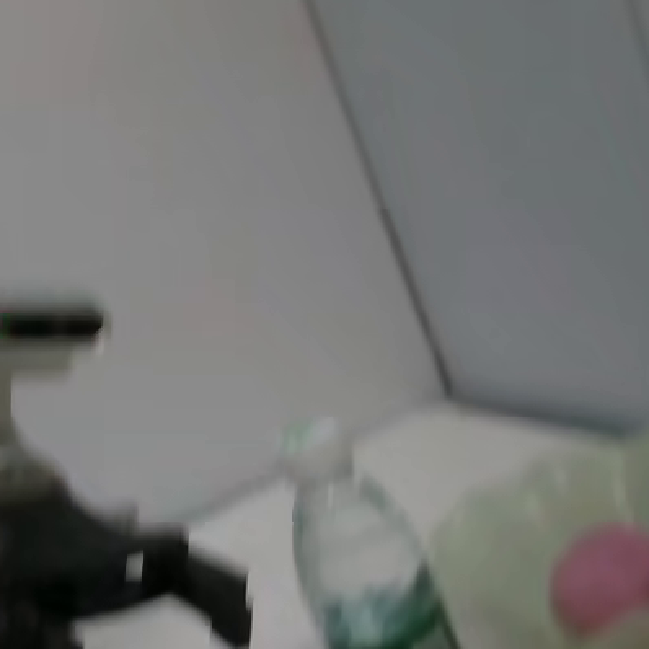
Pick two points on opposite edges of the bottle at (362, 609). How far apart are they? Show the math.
True size ≈ 5.4 cm
Edge pixels: (319, 626), (433, 582)
Apparent size = sqrt((433 - 319)^2 + (626 - 582)^2) = 122 px
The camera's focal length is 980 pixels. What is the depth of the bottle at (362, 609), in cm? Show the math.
Depth = focal length * true size / apparent size = 980 * 5.4 / 122 = 43.4 cm
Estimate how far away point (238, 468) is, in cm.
92.0
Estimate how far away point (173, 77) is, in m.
0.845
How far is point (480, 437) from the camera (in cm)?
84.2
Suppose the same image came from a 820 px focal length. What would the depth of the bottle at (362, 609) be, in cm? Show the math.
Depth = focal length * true size / apparent size = 820 * 5.4 / 122 = 36.3 cm
